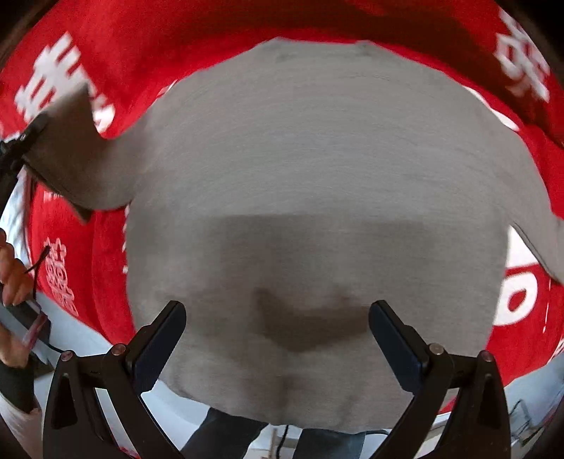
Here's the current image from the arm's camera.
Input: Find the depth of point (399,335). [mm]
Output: 75 millimeters
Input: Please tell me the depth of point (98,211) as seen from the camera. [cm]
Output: 22.6 centimeters
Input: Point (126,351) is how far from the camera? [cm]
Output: 6.1 centimeters
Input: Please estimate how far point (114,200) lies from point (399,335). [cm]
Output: 31.1 centimeters
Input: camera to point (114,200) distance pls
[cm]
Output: 21.9 centimeters
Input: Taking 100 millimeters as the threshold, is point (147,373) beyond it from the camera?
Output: No
